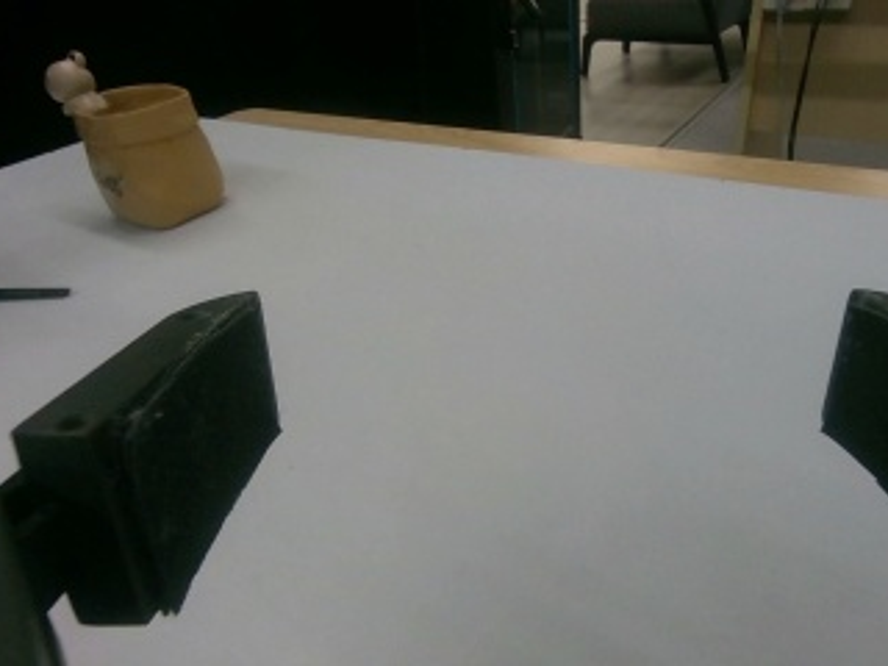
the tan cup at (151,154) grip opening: 7 centimeters.
